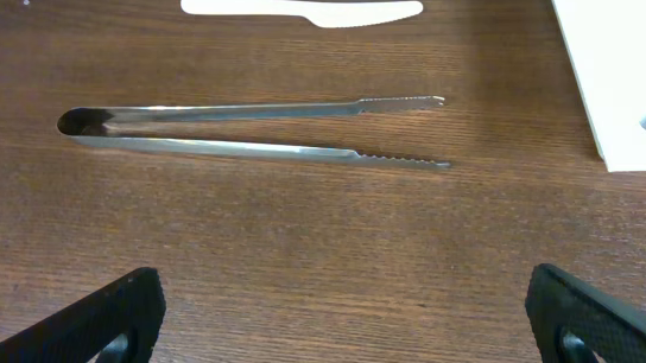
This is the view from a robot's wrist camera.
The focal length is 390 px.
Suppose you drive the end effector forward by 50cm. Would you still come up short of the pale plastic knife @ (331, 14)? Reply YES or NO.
NO.
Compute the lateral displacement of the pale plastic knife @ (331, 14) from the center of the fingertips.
1.1cm left.
